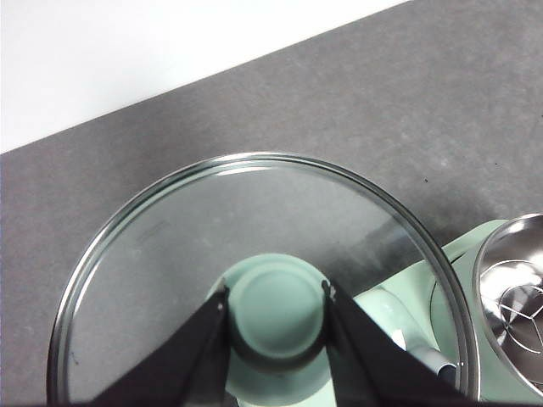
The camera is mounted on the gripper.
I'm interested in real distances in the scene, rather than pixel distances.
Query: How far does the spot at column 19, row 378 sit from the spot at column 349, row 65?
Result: About 56.9 cm.
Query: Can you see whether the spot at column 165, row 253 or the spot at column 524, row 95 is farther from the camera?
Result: The spot at column 524, row 95.
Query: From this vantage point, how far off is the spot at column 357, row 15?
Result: About 63.3 cm.
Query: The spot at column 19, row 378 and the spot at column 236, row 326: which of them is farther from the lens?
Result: The spot at column 19, row 378.
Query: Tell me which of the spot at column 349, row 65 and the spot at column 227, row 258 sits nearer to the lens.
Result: The spot at column 227, row 258.
